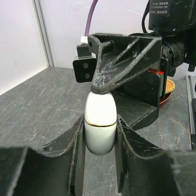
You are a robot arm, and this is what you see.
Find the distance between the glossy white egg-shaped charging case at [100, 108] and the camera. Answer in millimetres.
111
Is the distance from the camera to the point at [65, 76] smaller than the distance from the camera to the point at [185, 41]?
no
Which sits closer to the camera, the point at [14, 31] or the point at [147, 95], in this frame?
point at [147, 95]
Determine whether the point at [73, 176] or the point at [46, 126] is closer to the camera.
point at [73, 176]
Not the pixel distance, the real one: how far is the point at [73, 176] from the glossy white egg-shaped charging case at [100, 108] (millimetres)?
50
